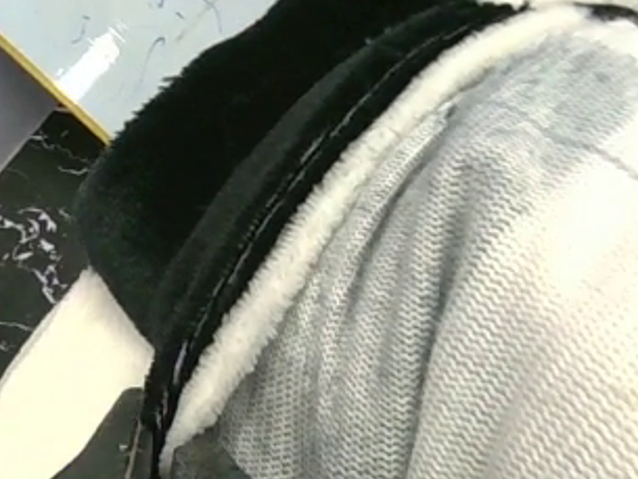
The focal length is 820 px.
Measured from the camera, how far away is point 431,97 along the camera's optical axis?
16.8 cm

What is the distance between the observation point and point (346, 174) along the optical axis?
16.0cm

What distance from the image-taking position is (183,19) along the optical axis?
0.644 m

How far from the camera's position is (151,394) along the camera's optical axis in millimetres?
128

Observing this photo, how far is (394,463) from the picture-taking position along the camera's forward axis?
135 mm

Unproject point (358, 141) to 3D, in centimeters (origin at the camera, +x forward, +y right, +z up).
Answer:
(16.3, 0.8, 1.9)

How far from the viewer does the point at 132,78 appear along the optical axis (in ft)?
2.043

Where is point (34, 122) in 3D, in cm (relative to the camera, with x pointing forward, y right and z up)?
(69.7, -24.5, 10.4)

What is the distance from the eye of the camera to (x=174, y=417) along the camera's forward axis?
0.404 feet

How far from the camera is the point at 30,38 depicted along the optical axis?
1.955 feet

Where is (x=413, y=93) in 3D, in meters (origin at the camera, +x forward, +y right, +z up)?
(0.167, 0.018, 0.028)

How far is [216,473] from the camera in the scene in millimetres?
99
